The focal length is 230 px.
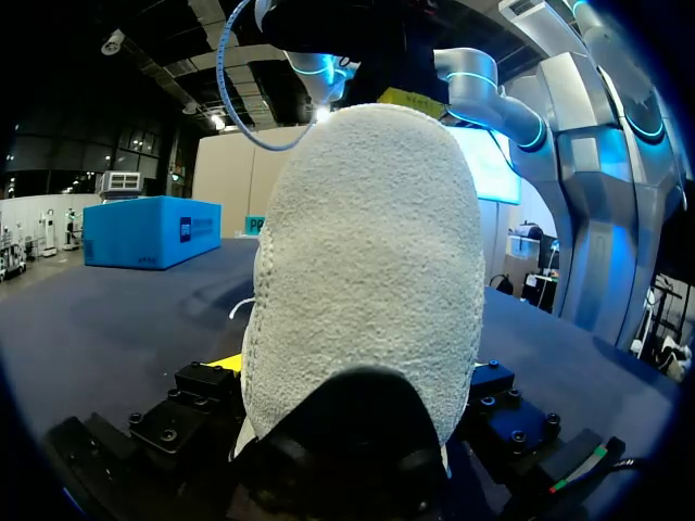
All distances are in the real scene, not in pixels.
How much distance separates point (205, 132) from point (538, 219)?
7184 mm

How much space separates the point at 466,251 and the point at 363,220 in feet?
0.09

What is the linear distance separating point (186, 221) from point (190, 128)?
20.999ft

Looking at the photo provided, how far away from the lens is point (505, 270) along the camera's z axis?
94.40 inches

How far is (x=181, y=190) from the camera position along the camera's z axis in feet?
14.72

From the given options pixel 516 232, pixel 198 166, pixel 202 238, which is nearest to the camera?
pixel 202 238

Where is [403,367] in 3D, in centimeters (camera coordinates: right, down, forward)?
(1.2, 2.2, 4.4)

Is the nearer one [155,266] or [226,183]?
[155,266]

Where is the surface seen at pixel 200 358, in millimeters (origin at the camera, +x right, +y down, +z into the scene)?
(-106, 68, 133)

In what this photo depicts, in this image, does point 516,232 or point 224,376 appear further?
point 516,232

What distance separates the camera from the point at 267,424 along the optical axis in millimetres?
45

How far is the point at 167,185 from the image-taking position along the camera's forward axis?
417.5 cm

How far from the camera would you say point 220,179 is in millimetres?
2197

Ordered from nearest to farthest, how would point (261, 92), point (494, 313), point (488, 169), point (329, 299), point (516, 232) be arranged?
1. point (329, 299)
2. point (494, 313)
3. point (488, 169)
4. point (516, 232)
5. point (261, 92)

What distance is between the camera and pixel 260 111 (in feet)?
14.53

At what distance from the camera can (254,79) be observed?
3403 mm

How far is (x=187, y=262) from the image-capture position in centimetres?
42.3

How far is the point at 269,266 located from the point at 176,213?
0.48m

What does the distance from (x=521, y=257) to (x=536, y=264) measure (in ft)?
0.82

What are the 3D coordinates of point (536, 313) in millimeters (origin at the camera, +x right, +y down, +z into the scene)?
(299, 74, 261)

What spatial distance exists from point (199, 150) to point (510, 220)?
407.3cm

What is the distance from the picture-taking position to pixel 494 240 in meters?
1.94
